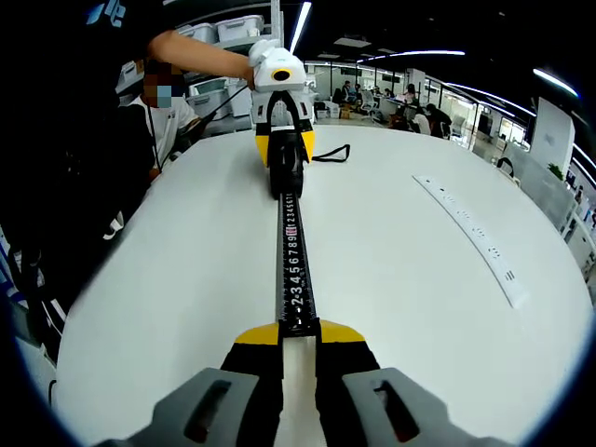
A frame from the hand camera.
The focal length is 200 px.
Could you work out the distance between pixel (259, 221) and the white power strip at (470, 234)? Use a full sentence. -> A string stretched from pixel (259, 221) to the white power strip at (470, 234) would measure 11.5 in.
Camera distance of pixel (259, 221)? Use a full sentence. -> The camera is separated from pixel (259, 221) by 9.1 in.
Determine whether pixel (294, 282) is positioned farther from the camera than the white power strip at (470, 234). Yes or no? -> No.
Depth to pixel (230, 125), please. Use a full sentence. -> The depth of pixel (230, 125) is 42.7 in.
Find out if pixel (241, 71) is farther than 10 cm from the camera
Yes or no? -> Yes.
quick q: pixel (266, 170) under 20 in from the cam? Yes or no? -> Yes.
